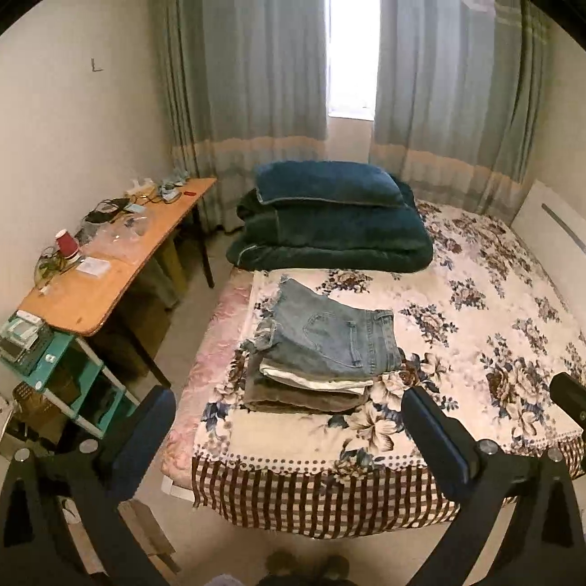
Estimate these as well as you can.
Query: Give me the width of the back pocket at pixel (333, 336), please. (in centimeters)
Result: 13.6 cm
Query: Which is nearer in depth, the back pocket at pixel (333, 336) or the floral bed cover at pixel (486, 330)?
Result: the back pocket
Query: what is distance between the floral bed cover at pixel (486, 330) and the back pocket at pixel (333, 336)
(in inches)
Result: 30.7 in
